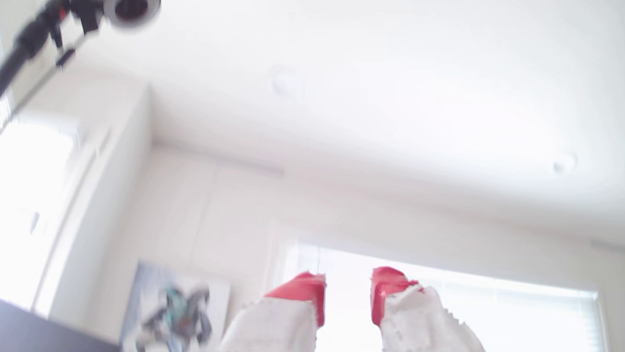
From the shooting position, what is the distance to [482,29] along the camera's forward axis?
4.105 ft

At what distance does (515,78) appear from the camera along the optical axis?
1.340 meters

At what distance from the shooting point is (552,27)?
3.917ft

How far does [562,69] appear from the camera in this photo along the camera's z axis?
1279 millimetres

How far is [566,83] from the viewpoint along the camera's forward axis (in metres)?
1.313

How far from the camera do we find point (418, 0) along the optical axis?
122.8 centimetres

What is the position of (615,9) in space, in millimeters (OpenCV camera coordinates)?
(883, -500, 1084)

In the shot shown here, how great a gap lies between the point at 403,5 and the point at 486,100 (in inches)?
16.06

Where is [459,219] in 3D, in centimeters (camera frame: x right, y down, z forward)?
(55.2, 16.3, 177.2)

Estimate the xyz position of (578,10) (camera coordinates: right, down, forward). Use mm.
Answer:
(756, -484, 1130)

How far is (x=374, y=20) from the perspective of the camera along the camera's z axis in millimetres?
1298

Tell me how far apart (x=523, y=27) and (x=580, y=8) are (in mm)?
200

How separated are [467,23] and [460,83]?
20.8 cm

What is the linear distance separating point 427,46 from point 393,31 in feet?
0.347

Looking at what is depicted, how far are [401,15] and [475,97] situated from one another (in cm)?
35.7

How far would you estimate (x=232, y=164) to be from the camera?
5.799 ft

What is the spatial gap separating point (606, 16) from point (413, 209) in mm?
1015

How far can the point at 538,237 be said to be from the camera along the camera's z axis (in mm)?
1785
